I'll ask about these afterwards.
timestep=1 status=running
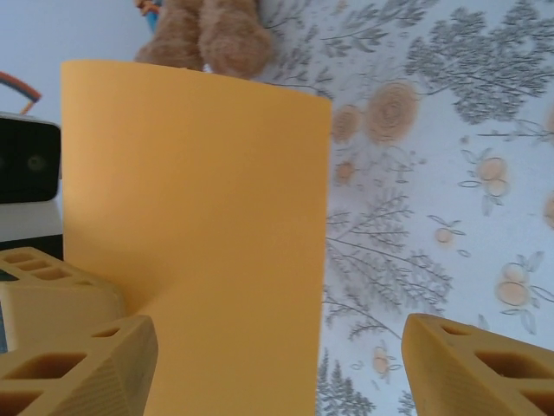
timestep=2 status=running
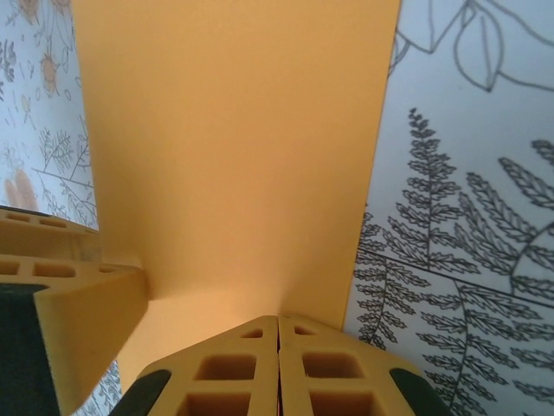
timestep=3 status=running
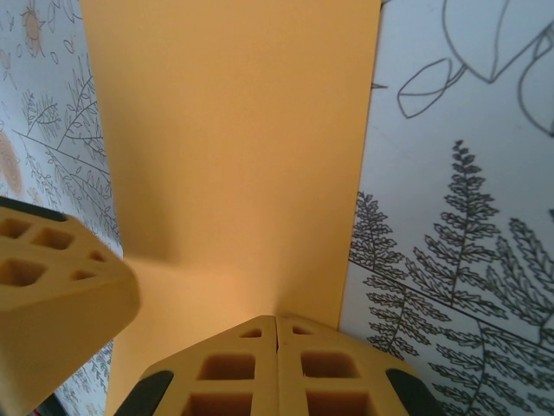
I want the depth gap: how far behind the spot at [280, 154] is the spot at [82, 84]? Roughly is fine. About 2 in.
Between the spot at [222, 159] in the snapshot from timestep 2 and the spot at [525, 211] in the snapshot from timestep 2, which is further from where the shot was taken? The spot at [222, 159] in the snapshot from timestep 2.
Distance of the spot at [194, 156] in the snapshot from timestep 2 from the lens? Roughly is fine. That's 4 in.
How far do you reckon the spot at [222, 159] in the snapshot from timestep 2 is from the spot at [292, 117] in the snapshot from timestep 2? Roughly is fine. 1 in or so.
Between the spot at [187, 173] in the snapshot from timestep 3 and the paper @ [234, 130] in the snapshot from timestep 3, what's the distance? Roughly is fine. I get 1 in.
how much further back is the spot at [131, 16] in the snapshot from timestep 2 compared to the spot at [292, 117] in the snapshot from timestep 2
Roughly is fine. Estimated 1 in.
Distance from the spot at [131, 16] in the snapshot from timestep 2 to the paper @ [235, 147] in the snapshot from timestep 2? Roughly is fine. About 2 in.
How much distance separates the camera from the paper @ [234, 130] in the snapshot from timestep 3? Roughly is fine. Approximately 3 in.
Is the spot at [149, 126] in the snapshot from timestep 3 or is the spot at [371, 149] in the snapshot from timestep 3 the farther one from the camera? the spot at [149, 126] in the snapshot from timestep 3
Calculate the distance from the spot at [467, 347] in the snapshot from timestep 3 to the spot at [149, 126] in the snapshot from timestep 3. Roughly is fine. Just about 4 in.
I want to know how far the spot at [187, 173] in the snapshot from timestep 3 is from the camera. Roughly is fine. About 4 in from the camera.
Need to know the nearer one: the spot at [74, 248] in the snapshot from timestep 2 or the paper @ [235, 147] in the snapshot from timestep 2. Looks like the paper @ [235, 147] in the snapshot from timestep 2.
